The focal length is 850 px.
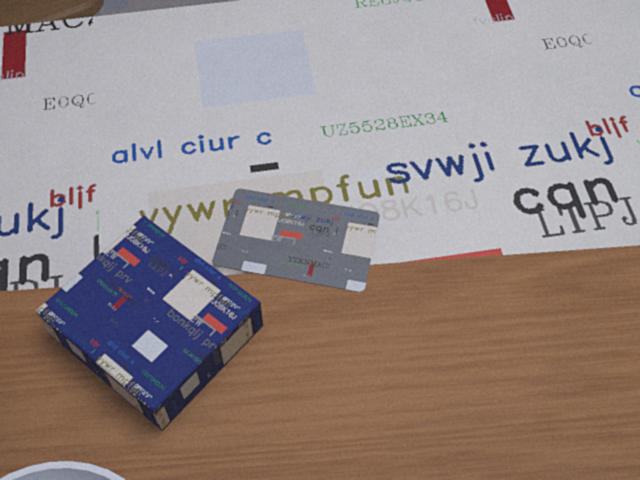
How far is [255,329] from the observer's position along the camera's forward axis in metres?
0.442

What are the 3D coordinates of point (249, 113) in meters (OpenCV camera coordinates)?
(-0.044, -0.079, 0.532)

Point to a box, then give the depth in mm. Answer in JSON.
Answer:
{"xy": [152, 320], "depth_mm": 420}

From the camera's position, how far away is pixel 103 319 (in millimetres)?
420

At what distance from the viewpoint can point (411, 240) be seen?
48.1cm

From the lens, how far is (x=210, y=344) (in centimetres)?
41.3

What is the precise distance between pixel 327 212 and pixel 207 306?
0.331 feet

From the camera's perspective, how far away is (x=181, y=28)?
1.881ft

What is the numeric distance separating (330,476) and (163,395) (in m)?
0.088

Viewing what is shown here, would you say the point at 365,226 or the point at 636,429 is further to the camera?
the point at 365,226

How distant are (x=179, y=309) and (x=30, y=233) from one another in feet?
0.388

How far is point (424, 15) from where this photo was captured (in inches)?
22.85

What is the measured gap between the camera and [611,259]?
472 mm

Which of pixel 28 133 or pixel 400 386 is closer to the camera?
pixel 400 386

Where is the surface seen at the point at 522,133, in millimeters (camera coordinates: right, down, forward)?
(125, -66, 524)

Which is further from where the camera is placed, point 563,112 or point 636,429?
point 563,112

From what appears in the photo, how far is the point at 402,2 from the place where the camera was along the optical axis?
23.13 inches

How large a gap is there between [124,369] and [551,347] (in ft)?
0.713
